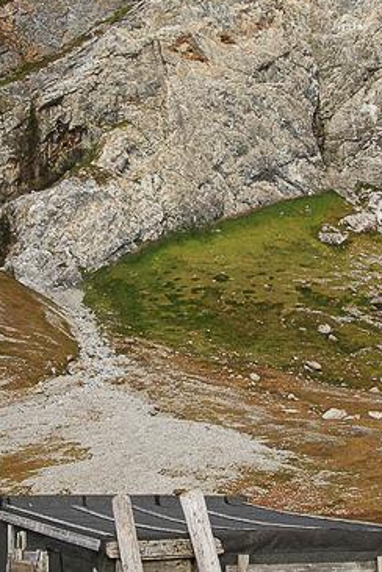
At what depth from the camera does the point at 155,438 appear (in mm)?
64575

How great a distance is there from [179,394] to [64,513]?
55357 mm

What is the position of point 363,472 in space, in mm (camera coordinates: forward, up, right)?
(58449, -11613, 10687)

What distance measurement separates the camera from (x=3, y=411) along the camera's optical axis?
72530 mm

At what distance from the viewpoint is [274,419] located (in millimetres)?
71841

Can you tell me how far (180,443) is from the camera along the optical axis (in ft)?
208

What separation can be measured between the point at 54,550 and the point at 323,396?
6191 cm

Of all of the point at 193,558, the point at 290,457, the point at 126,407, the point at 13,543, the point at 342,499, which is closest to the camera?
the point at 193,558

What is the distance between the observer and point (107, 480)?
177 feet

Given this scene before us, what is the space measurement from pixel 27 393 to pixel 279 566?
195 feet

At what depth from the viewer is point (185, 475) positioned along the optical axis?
55.8m

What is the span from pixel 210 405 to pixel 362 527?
53347 mm

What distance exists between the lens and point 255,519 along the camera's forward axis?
23499mm

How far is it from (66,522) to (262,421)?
51.7m

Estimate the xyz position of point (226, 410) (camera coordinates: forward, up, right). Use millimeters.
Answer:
(73998, -9884, 2761)

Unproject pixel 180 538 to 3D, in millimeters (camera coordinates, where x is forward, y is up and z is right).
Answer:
(18775, -5033, -208)

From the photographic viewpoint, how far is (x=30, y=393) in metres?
77.3

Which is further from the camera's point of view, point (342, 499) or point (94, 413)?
point (94, 413)

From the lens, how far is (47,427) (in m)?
67.7

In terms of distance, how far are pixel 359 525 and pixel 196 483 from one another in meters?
32.2

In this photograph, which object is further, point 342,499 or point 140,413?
point 140,413

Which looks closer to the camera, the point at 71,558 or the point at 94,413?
the point at 71,558

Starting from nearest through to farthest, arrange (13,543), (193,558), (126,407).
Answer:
(193,558) < (13,543) < (126,407)
